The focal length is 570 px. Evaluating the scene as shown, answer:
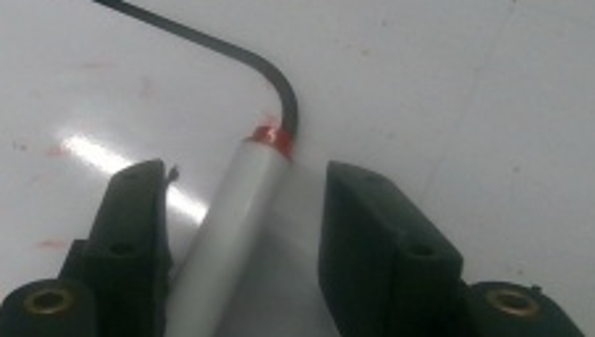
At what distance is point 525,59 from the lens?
0.494 ft

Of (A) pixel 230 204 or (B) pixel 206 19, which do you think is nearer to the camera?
(A) pixel 230 204

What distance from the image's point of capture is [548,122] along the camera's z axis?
14.1cm

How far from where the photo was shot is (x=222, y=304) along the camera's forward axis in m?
0.104

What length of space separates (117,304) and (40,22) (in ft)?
0.330

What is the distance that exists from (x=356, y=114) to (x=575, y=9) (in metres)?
0.068

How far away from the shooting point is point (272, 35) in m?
0.148

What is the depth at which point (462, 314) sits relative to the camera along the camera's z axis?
7.2 centimetres

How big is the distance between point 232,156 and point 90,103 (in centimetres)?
3.6

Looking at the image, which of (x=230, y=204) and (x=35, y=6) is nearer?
(x=230, y=204)

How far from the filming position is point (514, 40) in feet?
0.505

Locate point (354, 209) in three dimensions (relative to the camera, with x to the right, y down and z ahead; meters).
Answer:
(0.008, 0.006, 0.089)

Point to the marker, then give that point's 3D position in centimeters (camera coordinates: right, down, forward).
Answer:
(238,225), at (-1.2, 1.1, 11.1)

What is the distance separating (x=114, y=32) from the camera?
14.0 centimetres

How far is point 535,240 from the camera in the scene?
0.124m

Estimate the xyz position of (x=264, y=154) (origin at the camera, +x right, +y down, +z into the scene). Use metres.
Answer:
(-0.007, -0.003, 0.123)

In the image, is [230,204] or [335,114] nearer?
[230,204]
